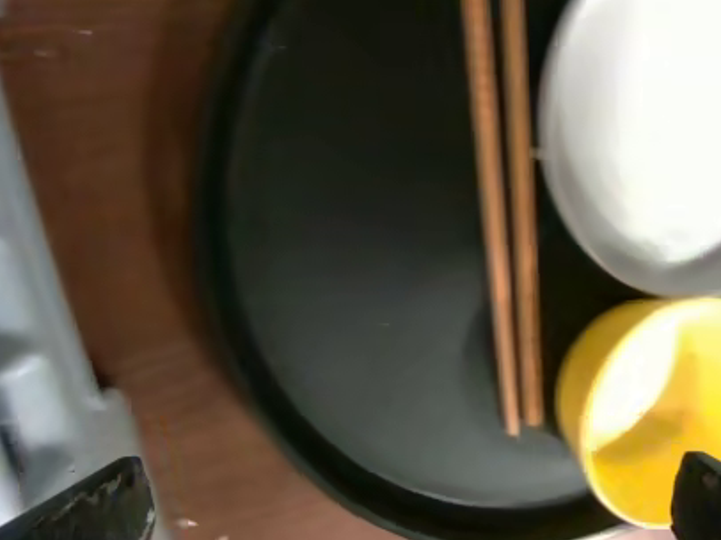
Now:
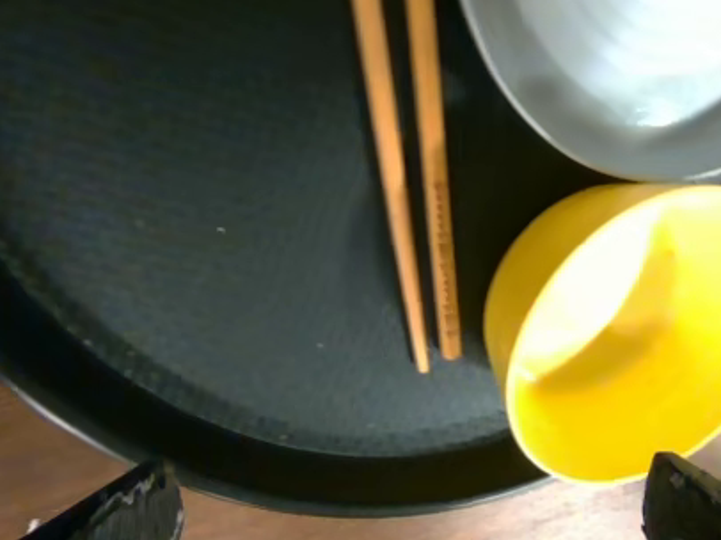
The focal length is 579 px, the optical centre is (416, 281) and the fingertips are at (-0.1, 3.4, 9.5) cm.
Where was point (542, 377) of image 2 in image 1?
[603, 448]
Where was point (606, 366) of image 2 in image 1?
[650, 444]
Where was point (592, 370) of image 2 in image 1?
[639, 446]
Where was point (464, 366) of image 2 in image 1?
[543, 434]
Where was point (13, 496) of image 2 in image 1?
[214, 513]
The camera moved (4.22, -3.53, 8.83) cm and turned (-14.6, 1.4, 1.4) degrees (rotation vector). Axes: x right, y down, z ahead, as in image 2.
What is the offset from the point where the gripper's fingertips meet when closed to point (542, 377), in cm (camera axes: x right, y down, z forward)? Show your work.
Match in image 1: (603, 448)
Lens distortion: small
With the camera's turn undone = (603, 448) rotated by (14.6, -1.4, -1.4) degrees = (583, 291)
Disparity in y = 291 − 377 = -86 px
Pixels from centre = 291 − 281 = 10 px
Depth = (focal length × move down − pixels from centre × move ahead) ÷ disparity = (579 × (-3.53) − 10 × 8.83) ÷ (-86) = (-2043.87 − 88.3) ÷ (-86) = -2132.17 ÷ (-86) = 24.8 cm
Right of the camera = (x − centre x) × depth ÷ focal length = (542 − 416) × 24.8 ÷ 579 = 5.4 cm
Down from the camera = (y − centre y) × depth ÷ focal length = (377 − 281) × 24.8 ÷ 579 = 4.1 cm
From the fingertips = (right, down, depth) − fingertips = (5.4, 4.1, 24.8) − (-0.1, 3.4, 9.5) = (5.5, 0.7, 15.3) cm
Would closing now pinch that exact spot? no
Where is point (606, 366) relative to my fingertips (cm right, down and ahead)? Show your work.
Match in image 1: (650, 444)
Lens distortion: small
With the camera's turn undone = (650, 444) rotated by (14.6, -1.4, -1.4) degrees = (628, 286)
Disparity in y = 286 − 366 = -80 px
Pixels from centre = 286 − 281 = 5 px
Depth = (focal length × move down − pixels from centre × move ahead) ÷ disparity = (579 × (-3.53) − 5 × 8.83) ÷ (-80) = (-2043.87 − 44.15) ÷ (-80) = -2088.02 ÷ (-80) = 26.1 cm
Right of the camera = (x − centre x) × depth ÷ focal length = (606 − 416) × 26.1 ÷ 579 = 8.6 cm
Down from the camera = (y − centre y) × depth ÷ focal length = (366 − 281) × 26.1 ÷ 579 = 3.8 cm
From the fingertips = (right, down, depth) − fingertips = (8.6, 3.8, 26.1) − (-0.1, 3.4, 9.5) = (8.7, 0.4, 16.6) cm
Would closing now pinch that exact spot? no
